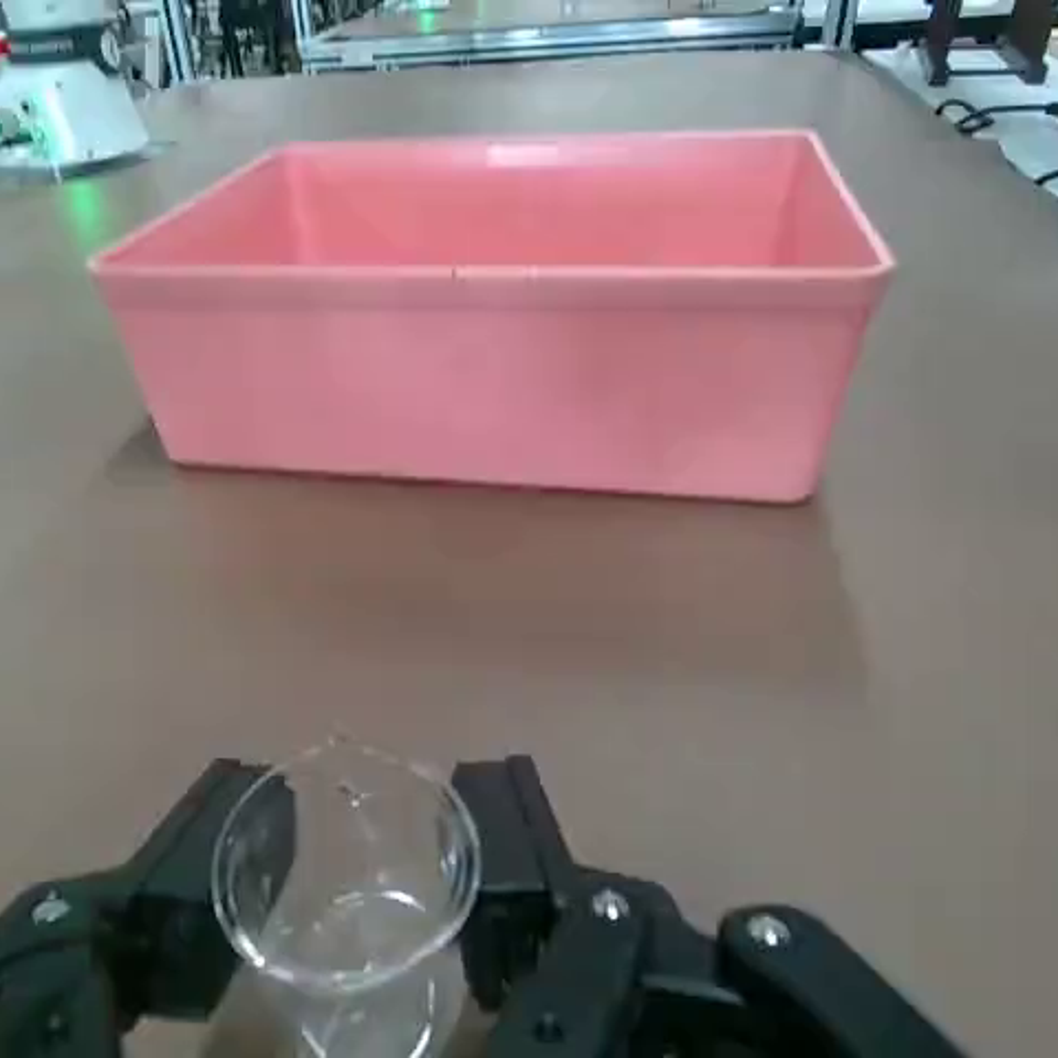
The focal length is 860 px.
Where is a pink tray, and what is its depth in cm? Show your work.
Location: (624, 314)
Endpoints: (115, 317), (867, 317)
Span in pixels = 867 - 115 = 752 px
Physical span: about 30.0 cm
Distance from the camera = focal length * physical span / span in pixels = 860 * 30.0 / 752 = 34.3 cm
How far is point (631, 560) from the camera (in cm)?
33.6
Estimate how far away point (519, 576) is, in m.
0.334
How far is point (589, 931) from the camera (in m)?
0.097
